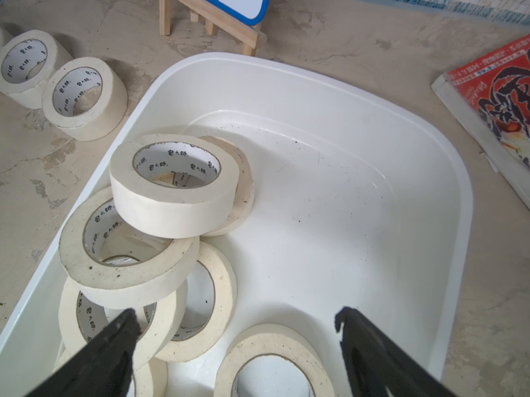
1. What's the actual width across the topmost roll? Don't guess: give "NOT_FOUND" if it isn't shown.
103 mm
